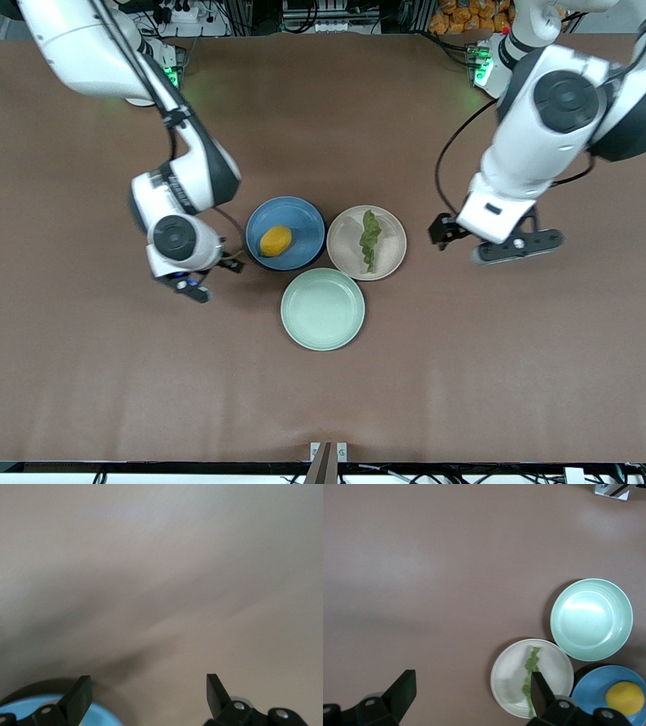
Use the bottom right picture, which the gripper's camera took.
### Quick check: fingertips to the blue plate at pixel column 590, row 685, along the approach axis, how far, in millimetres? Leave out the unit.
301

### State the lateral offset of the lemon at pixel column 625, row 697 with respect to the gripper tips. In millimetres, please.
325 to the right

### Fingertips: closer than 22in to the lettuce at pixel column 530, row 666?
Yes.

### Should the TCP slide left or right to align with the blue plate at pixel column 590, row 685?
right

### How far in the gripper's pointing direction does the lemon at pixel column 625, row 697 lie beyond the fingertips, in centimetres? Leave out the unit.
26.1

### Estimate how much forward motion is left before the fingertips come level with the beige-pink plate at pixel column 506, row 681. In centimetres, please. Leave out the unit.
30.0

